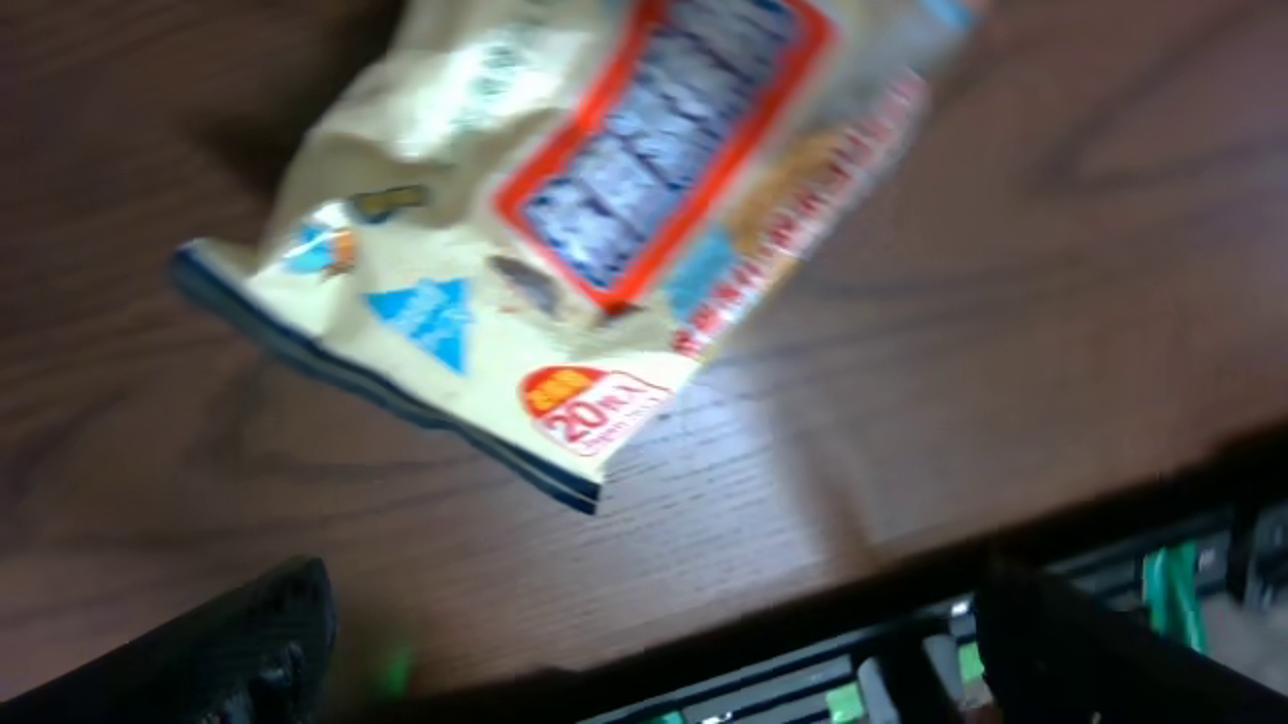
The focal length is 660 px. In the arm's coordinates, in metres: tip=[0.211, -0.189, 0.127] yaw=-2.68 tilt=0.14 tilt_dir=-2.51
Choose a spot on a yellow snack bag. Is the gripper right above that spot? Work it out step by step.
Yellow snack bag: pixel (570, 177)
Going straight down, the gripper lands at: (603, 365)
Offset right in the image ≈ -0.006 m
Offset up in the image ≈ 0.044 m
Image right, in the arm's axes = (cos(yaw), sin(yaw)) = (cos(-2.68), sin(-2.68)) = (-0.895, -0.445)
Image up, in the arm's axes = (-sin(yaw), cos(yaw)) = (0.445, -0.895)
Move = offset right × image right + offset up × image up = -0.006 × (-0.895, -0.445) + 0.044 × (0.445, -0.895) = (0.025, -0.037) m
New position = tip + move = (0.211, -0.189) + (0.025, -0.037) = (0.236, -0.226) m
Length of the move = √(0.025² + (-0.037)²) = 0.045 m
Lined up (within 0.02 m)? 0.045 ≥ 0.02, so no
